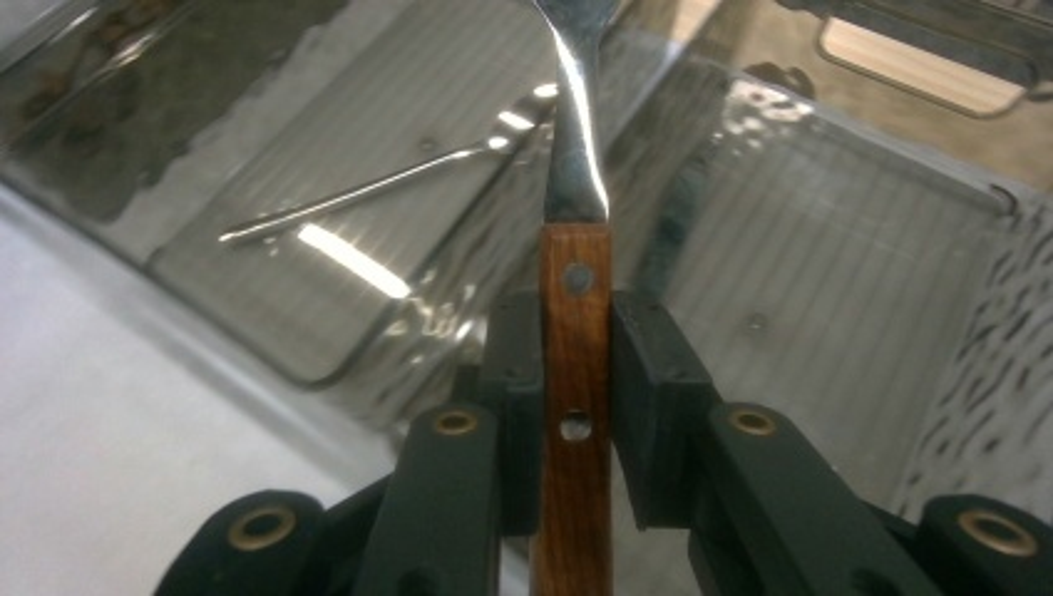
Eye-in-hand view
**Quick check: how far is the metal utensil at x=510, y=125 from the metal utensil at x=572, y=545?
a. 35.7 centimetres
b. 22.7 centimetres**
b.

